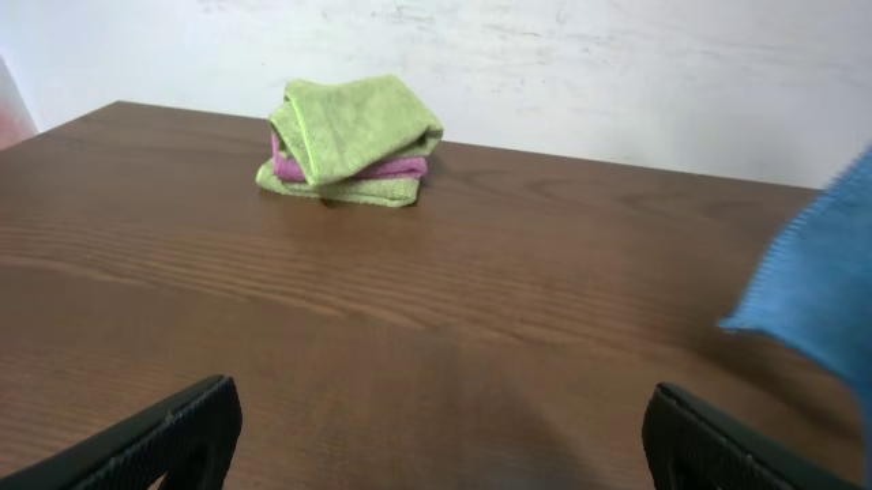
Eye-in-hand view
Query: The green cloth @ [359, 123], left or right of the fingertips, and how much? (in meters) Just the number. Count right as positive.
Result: -0.082
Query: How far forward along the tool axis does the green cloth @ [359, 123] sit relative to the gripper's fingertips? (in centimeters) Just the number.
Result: 38.6
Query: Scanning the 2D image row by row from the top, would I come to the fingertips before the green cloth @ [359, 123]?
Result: no
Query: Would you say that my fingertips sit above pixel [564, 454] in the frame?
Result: yes
